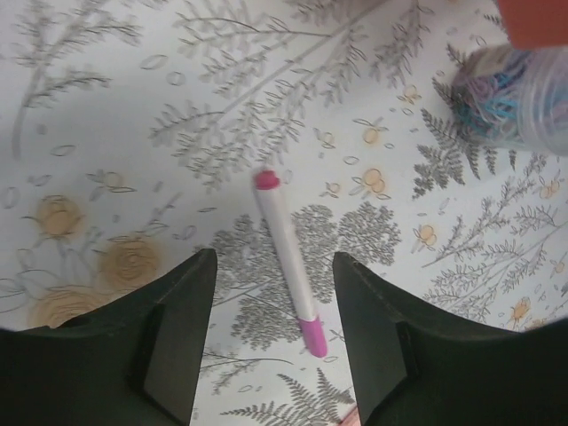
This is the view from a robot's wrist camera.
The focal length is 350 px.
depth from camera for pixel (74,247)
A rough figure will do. 6 in
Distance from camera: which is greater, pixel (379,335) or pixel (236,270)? Pixel (236,270)
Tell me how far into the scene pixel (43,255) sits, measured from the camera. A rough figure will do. 6 in
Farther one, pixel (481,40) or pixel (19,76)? Pixel (481,40)
